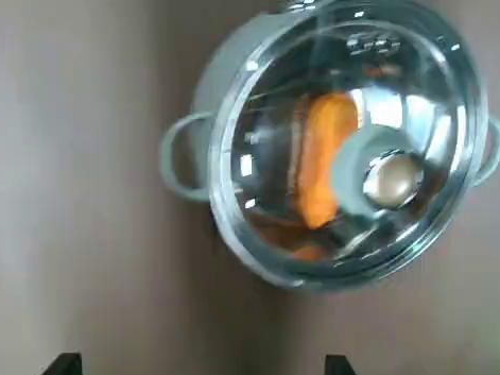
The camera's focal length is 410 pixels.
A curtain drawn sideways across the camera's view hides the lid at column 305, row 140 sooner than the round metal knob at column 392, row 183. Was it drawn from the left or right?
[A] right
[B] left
[B] left
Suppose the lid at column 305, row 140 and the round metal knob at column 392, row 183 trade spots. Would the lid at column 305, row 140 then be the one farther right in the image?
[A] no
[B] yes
[B] yes
